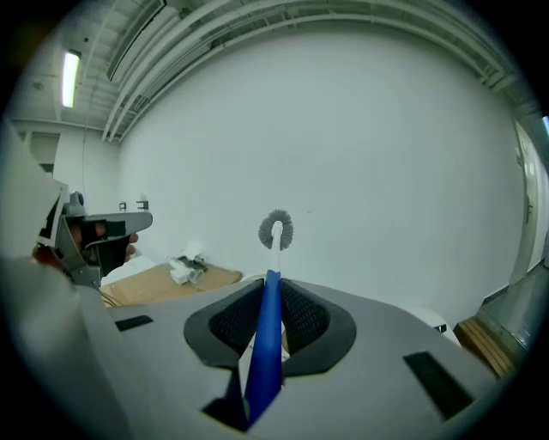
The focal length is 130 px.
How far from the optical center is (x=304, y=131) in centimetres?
55.5

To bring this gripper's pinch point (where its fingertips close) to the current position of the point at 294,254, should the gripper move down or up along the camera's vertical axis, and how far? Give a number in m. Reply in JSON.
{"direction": "down", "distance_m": 0.136}

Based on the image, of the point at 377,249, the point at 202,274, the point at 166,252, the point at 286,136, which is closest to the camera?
the point at 377,249

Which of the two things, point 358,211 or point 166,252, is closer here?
point 358,211

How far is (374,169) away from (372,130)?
20.0 centimetres

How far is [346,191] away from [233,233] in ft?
2.053

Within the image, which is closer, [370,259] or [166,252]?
[370,259]

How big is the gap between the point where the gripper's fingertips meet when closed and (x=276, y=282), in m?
0.010

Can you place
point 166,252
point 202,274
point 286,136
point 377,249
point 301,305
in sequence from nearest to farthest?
point 301,305 < point 377,249 < point 286,136 < point 202,274 < point 166,252

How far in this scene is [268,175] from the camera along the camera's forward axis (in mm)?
630

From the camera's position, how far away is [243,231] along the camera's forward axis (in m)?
0.702

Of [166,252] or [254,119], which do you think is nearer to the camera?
[254,119]

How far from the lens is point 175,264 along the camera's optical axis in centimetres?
68.0

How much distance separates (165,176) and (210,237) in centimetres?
70.7

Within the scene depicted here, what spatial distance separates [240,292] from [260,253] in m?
0.625

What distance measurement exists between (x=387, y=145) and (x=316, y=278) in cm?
73.7

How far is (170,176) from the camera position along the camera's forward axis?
33.54 inches

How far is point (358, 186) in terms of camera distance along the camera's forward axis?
0.511m

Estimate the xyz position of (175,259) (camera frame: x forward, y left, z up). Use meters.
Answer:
(0.734, 0.694, -0.288)

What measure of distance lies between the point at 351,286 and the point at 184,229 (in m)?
1.139

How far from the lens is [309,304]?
0.071 meters

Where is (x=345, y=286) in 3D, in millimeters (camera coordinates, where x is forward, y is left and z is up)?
(566, -353, -354)

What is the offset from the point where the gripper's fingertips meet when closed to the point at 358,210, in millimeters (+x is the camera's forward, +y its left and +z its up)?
(415, -375, 81)

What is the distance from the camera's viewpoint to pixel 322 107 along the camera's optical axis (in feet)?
1.677

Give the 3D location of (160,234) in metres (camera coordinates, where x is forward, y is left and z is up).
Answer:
(0.950, 1.062, -0.155)

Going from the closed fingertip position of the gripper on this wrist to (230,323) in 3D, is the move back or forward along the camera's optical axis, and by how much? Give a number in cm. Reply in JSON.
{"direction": "back", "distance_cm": 4.5}

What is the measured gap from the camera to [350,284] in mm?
557
